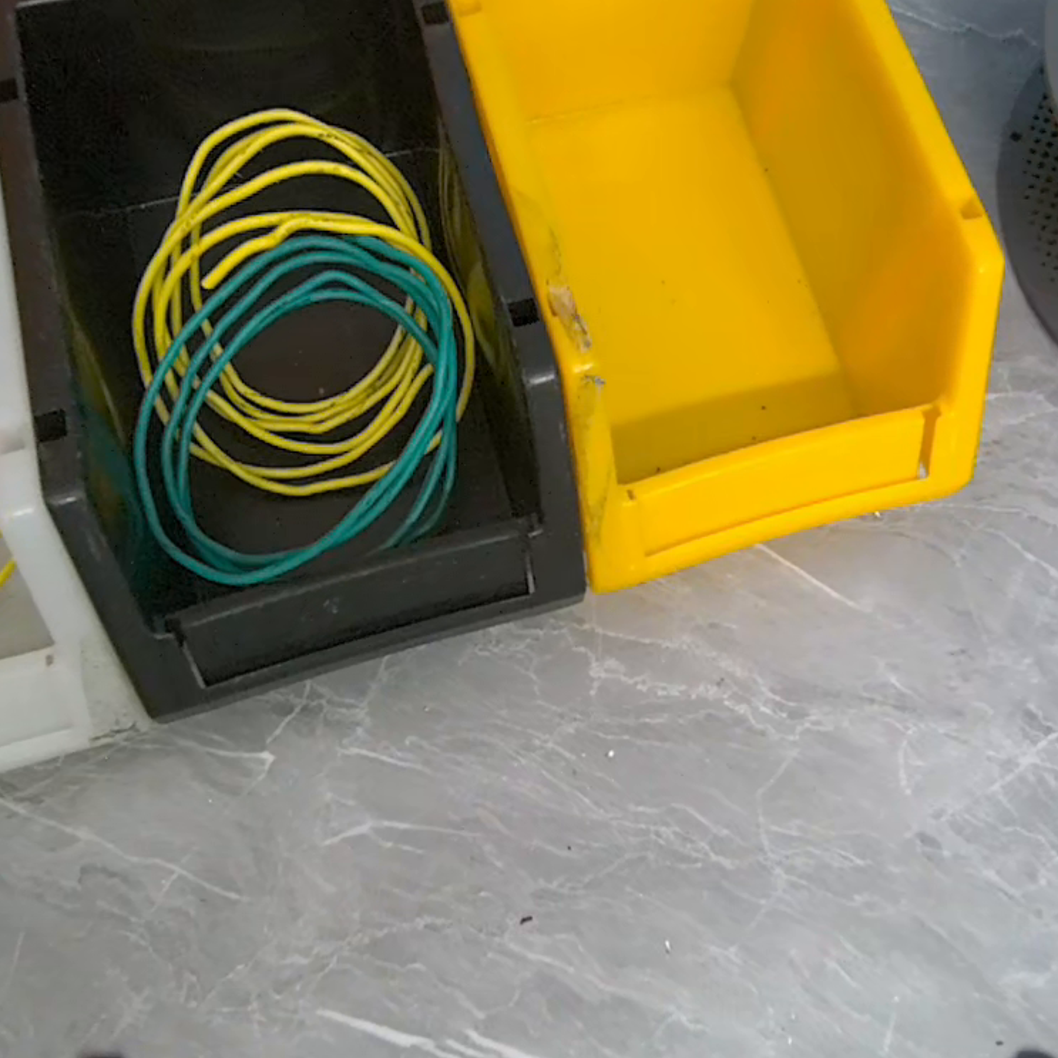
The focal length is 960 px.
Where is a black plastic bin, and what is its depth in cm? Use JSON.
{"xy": [145, 50], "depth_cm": 27.2}
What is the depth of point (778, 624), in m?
0.30
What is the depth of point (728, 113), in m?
0.35
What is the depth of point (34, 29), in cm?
25.6
